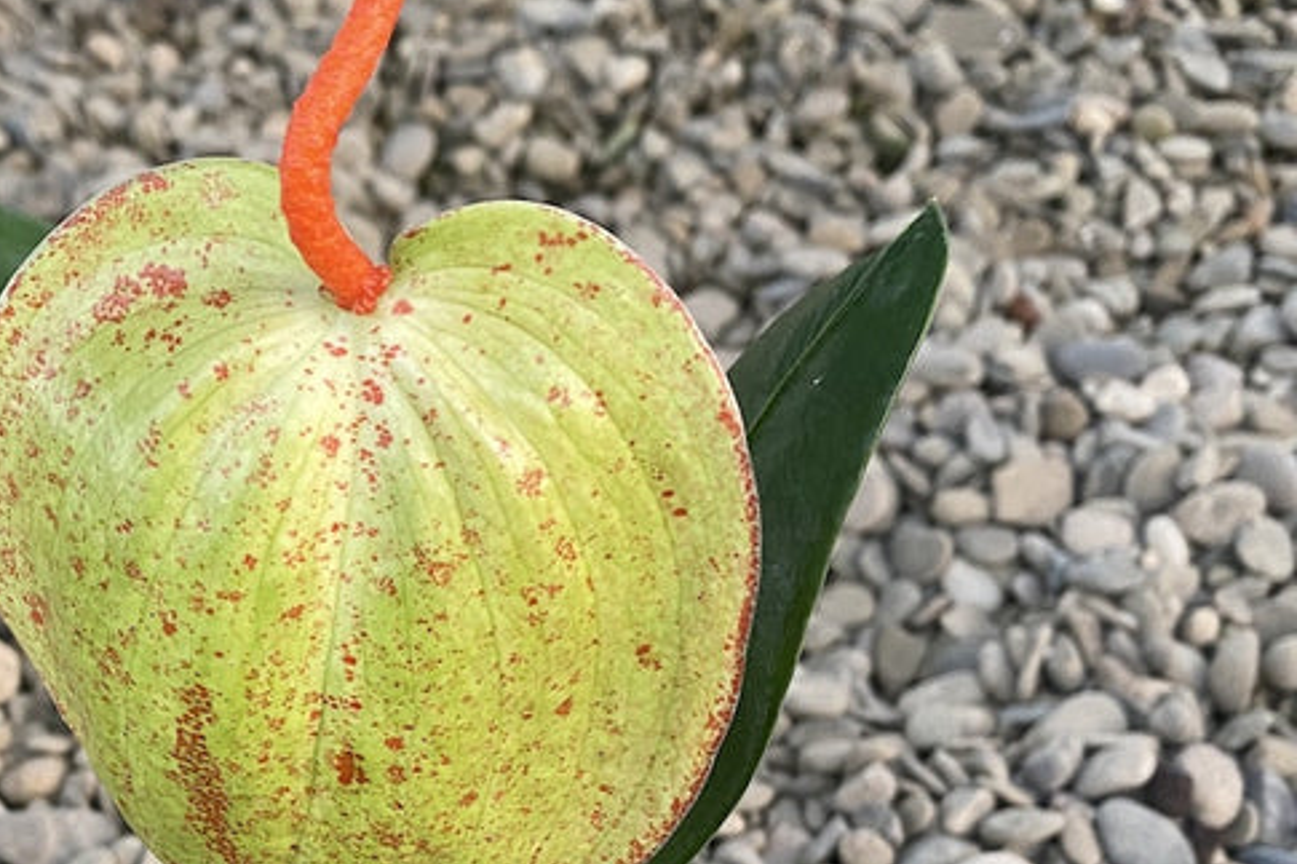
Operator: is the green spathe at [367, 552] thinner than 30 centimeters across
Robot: yes
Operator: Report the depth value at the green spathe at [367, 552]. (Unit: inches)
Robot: 20.6 inches
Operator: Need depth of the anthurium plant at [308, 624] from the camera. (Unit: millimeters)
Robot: 526 millimeters
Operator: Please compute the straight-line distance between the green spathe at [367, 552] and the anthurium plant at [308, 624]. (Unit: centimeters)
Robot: 1.6 centimeters
